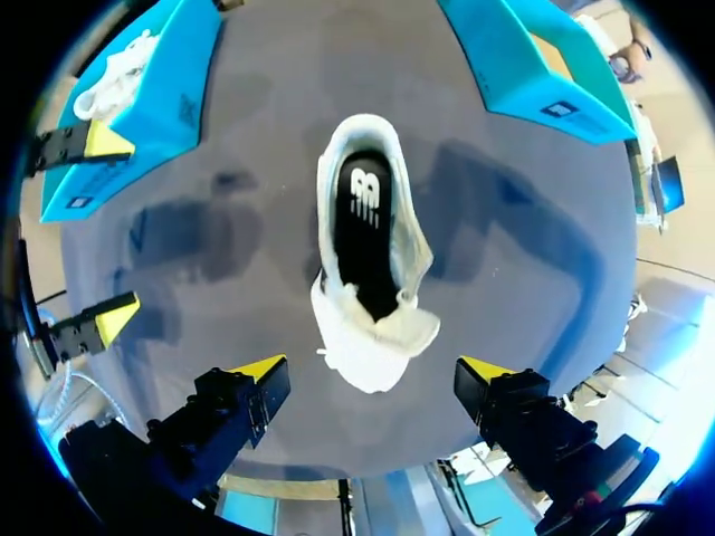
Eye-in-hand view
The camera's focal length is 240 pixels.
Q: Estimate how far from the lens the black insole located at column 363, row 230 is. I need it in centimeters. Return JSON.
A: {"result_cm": 23.3}
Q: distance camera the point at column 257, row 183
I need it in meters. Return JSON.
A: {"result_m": 0.239}
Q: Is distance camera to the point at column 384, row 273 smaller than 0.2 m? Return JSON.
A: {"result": false}
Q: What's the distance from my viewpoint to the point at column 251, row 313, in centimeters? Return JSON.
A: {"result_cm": 26.8}
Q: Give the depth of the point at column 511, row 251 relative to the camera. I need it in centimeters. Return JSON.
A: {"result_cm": 30.3}
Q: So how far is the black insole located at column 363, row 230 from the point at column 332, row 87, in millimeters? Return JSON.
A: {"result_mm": 198}
